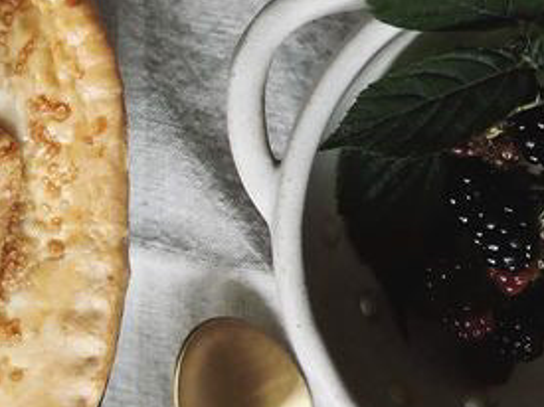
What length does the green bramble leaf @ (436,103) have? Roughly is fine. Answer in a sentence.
It comes to about 45mm.
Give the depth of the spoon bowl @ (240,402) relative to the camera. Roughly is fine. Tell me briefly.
Maybe 587mm.
